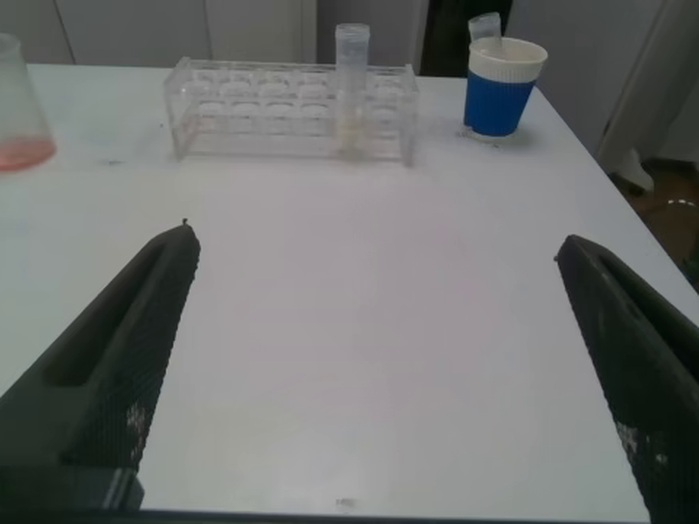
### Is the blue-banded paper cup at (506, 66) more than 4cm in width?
Yes

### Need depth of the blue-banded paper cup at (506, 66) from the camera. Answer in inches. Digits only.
18

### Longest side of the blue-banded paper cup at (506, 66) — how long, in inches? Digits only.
4

